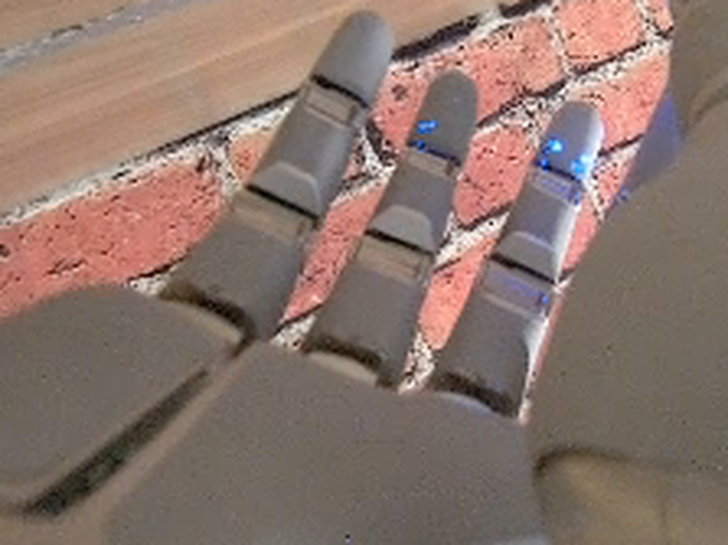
Need depth of the spot at x=514, y=83 from the camera. -> About 22.7 inches.
Range to the spot at x=40, y=269? -> About 20.1 inches.
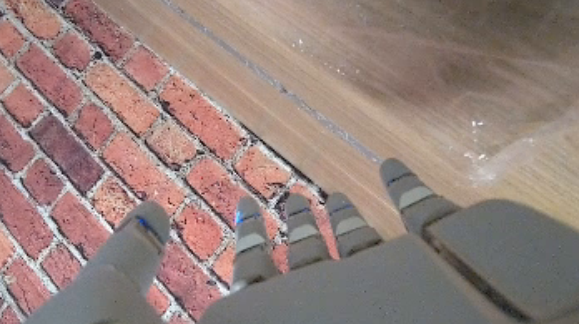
Need depth of the spot at x=471, y=7 from the camera. -> About 5.8 inches.
Range to the spot at x=418, y=37? -> About 7.0 inches.
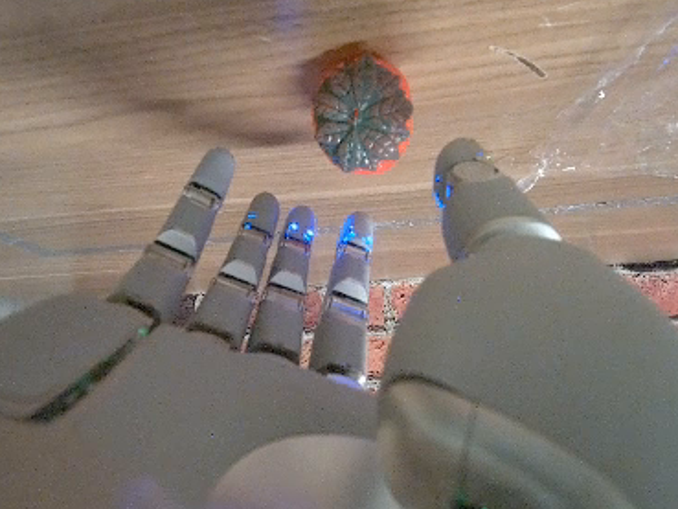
Need depth of the spot at x=278, y=151 from the camera. -> About 8.9 inches.
Range to the spot at x=269, y=157? -> About 9.1 inches.
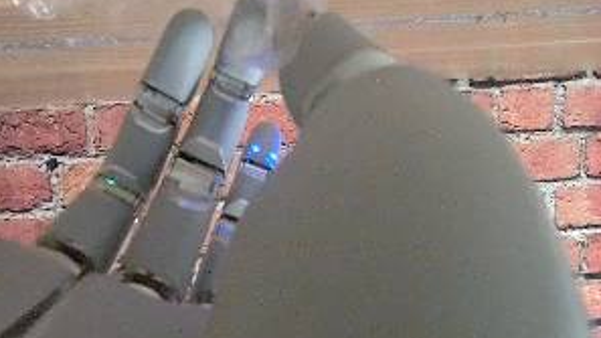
Need depth of the spot at x=595, y=75 from the camera. -> About 28.6 inches.
Range to the spot at x=387, y=41? -> About 17.6 inches.
